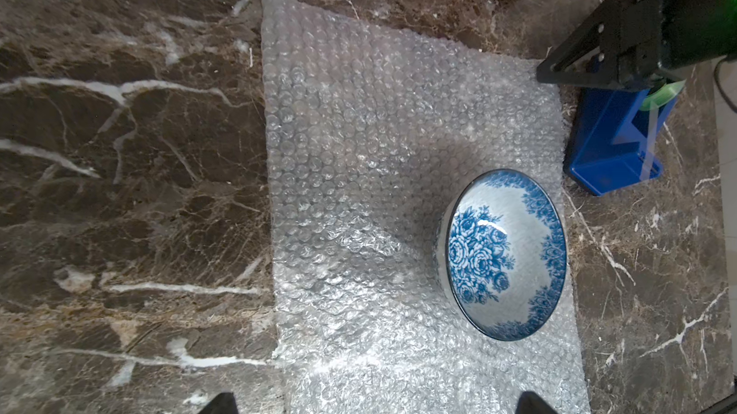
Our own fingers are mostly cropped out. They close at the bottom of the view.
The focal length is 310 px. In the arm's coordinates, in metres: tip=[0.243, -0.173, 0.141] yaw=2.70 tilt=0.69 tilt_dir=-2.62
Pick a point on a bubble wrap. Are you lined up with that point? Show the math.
Bubble wrap: pixel (395, 112)
Where the gripper would land if lowered vertically: (295, 329)
Offset right in the image ≈ 0.078 m
Offset up in the image ≈ 0.160 m
Image right, in the arm's axes = (cos(yaw), sin(yaw)) = (cos(2.70), sin(2.70)) = (-0.904, 0.427)
Image up, in the arm's axes = (-sin(yaw), cos(yaw)) = (-0.427, -0.904)
Move = offset right × image right + offset up × image up = 0.078 × (-0.904, 0.427) + 0.160 × (-0.427, -0.904) = (-0.139, -0.111) m
Goal = tip + move = (0.243, -0.173) + (-0.139, -0.111) = (0.104, -0.284) m
Length of the move = √((-0.139)² + (-0.111)²) = 0.178 m
Lined up (within 0.02 m)? 0.178 ≥ 0.02, so no
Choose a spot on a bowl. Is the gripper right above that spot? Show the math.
Bowl: pixel (499, 251)
Where the gripper would land if lowered vertically: (295, 329)
Offset right in the image ≈ 0.172 m
Offset up in the image ≈ 0.053 m
Image right, in the arm's axes = (cos(yaw), sin(yaw)) = (cos(2.70), sin(2.70)) = (-0.904, 0.427)
Image up, in the arm's axes = (-sin(yaw), cos(yaw)) = (-0.427, -0.904)
Move = offset right × image right + offset up × image up = 0.172 × (-0.904, 0.427) + 0.053 × (-0.427, -0.904) = (-0.178, 0.026) m
Goal = tip + move = (0.243, -0.173) + (-0.178, 0.026) = (0.065, -0.147) m
Length of the move = √((-0.178)² + 0.026²) = 0.180 m
Lined up (within 0.02 m)? 0.180 ≥ 0.02, so no
